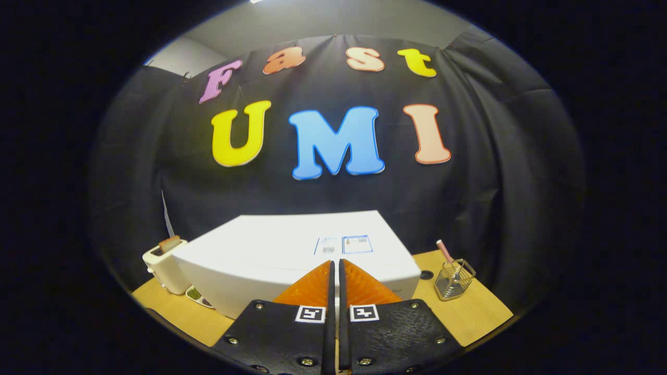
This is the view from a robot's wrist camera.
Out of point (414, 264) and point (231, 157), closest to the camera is point (414, 264).
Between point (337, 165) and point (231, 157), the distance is 46.8 cm.
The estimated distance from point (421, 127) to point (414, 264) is 64.6 cm.
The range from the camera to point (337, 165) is 63.3 cm.
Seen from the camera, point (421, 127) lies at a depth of 60.0 cm.
